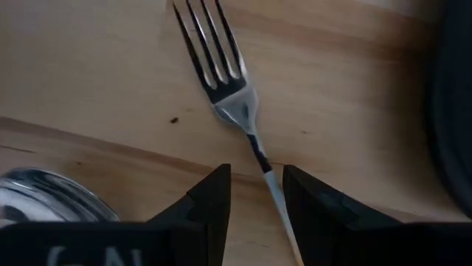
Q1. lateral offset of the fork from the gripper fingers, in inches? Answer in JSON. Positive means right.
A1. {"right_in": -0.5}

